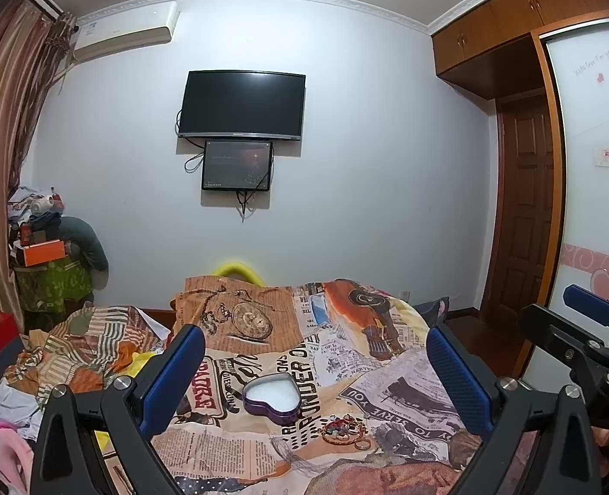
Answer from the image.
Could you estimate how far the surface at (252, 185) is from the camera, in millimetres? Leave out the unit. 1456
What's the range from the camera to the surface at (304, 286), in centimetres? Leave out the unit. 107.1
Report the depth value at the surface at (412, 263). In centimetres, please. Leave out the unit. 184.8
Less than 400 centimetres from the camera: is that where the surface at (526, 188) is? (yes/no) Yes
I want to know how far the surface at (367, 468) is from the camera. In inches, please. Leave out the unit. 8.8
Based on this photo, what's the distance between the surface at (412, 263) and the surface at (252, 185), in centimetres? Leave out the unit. 125.4
